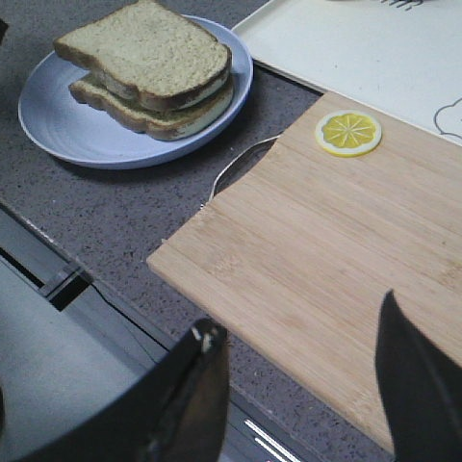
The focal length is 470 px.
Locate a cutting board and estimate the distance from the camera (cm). [398, 232], 35.5cm
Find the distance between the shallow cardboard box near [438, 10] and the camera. not in frame
